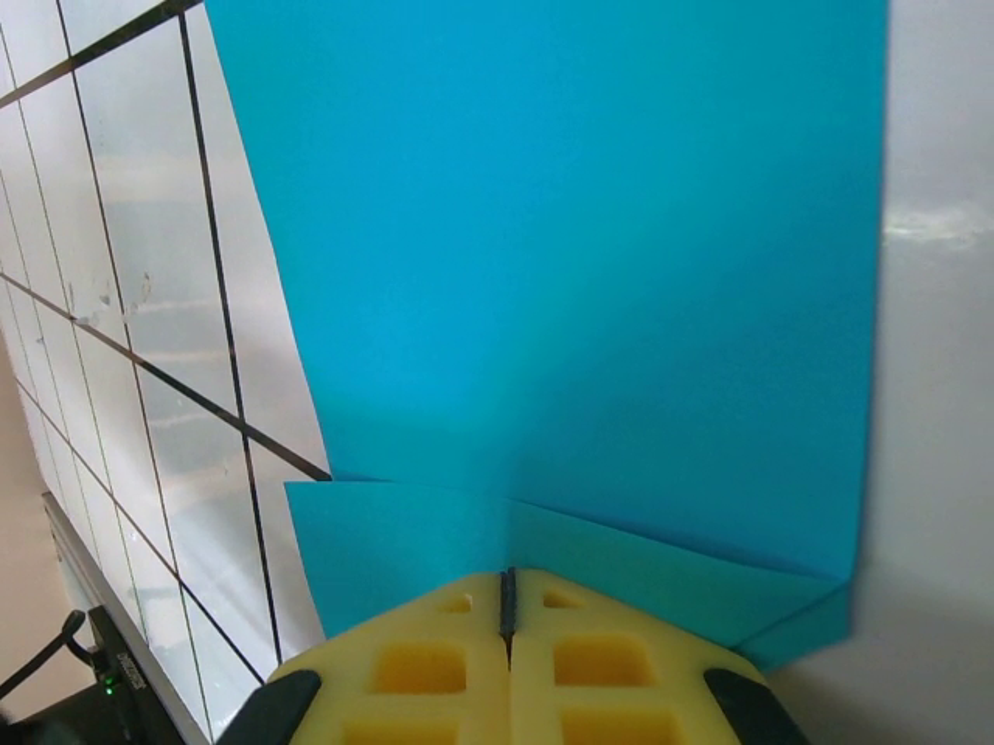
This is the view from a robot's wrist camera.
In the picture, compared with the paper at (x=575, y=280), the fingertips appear lower.
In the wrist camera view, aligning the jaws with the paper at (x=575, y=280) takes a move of 1 cm right and 5 cm up.
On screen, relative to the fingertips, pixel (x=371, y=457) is higher.
